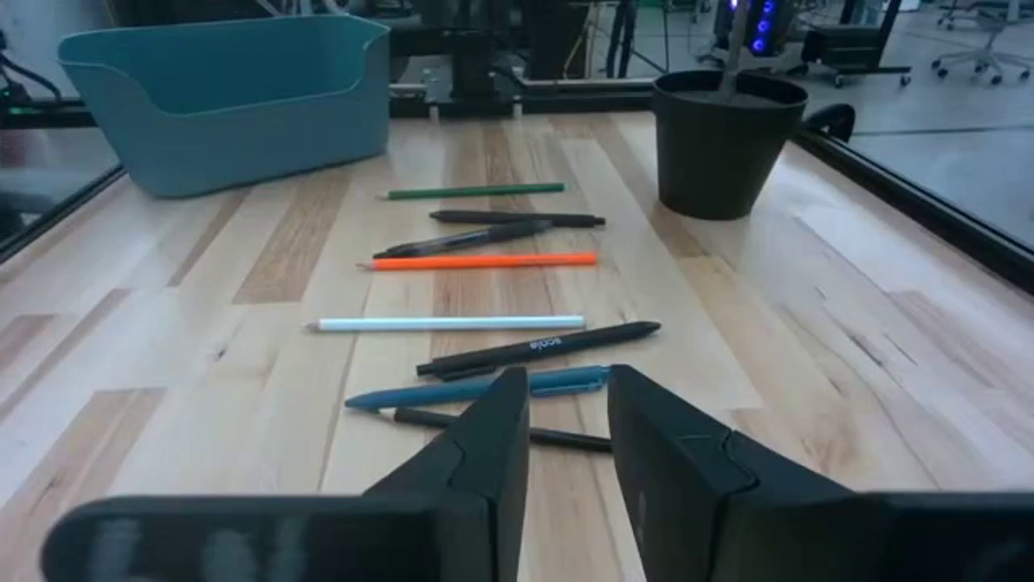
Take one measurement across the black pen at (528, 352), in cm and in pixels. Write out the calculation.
Actual span ≈ 14.5 cm
Endpoints: (417, 374), (658, 328)
Span in the image = sqrt((658 - 417)^2 + (374 - 328)^2) = 245 px
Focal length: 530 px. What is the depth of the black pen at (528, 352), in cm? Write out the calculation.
Depth = focal length * actual span / span in the image = 530 * 14.5 / 245 = 31.4 cm
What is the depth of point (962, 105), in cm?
375.9
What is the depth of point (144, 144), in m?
0.44
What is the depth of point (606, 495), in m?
0.23
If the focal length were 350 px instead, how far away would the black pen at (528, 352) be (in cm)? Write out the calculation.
Depth = focal length * actual span / span in the image = 350 * 14.5 / 245 = 20.7 cm
